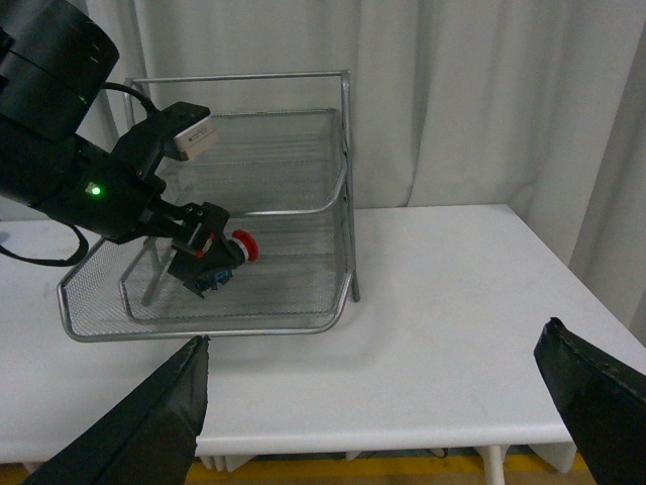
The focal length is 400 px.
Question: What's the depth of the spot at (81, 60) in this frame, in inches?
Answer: I'd estimate 9.1 inches.

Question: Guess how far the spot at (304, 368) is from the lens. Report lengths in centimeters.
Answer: Around 43.6 centimeters.

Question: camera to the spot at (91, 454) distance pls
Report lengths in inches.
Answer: Around 2.5 inches.

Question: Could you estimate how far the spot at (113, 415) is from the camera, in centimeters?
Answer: Roughly 7.2 centimeters.

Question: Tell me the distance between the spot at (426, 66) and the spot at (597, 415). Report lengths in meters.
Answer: 0.623 meters

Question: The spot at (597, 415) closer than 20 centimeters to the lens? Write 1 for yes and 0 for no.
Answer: 1

